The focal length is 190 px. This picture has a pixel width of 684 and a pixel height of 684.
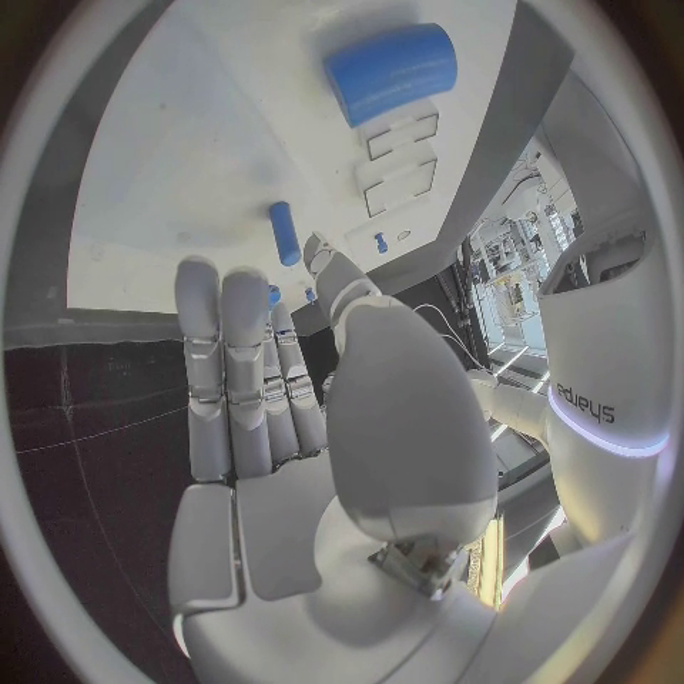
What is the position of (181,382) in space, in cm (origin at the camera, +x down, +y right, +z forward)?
(12.4, -58.1, 58.6)

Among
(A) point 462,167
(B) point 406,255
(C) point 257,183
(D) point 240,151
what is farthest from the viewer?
(B) point 406,255

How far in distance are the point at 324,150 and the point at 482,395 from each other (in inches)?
23.54

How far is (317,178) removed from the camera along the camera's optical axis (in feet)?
0.417

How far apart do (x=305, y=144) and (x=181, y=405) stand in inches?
30.40

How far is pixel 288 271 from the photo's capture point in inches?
9.67

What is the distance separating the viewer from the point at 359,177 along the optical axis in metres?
0.128

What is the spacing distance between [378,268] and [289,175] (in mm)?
292

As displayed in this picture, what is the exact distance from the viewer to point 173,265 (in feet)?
0.437

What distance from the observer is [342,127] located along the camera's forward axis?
0.093 m

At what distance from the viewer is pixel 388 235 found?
0.253 meters

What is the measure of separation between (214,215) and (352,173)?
4.35 inches

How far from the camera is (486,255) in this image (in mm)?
2194

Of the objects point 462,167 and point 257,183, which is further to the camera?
point 462,167

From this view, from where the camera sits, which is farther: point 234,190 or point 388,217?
point 388,217

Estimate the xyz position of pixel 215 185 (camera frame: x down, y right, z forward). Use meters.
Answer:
(-0.081, -0.077, 0.094)

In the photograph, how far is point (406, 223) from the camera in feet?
0.777

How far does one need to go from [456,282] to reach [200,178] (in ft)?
2.857

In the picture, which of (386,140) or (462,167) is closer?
(386,140)

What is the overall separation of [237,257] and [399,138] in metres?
0.168

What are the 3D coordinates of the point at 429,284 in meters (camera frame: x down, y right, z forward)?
(-0.193, 0.396, 0.731)

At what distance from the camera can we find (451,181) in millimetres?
175

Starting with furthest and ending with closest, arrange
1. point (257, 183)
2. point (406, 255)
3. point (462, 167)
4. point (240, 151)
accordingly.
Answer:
point (406, 255) > point (462, 167) > point (257, 183) > point (240, 151)
